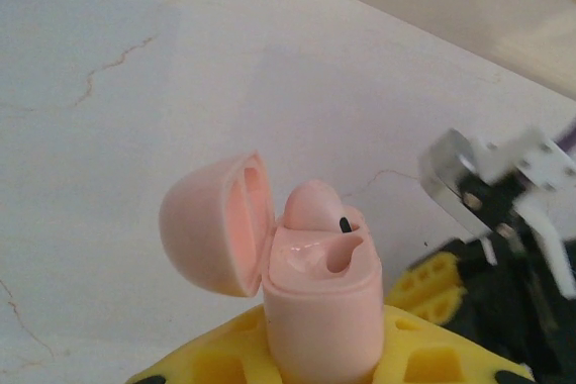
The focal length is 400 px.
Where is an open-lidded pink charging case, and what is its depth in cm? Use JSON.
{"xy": [338, 319], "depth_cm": 6.0}
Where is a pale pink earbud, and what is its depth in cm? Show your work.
Pixel: (313, 206)
Edges: (286, 204), (343, 207)
Span in the image = √((343 - 286)² + (207 - 204)²) = 57 px
True span ≈ 1.2 cm
Distance = focal length · true span / span in the image = 400 · 1.2 / 57 = 8.4 cm
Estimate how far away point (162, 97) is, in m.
0.27
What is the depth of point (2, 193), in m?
0.19
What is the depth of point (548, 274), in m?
0.18
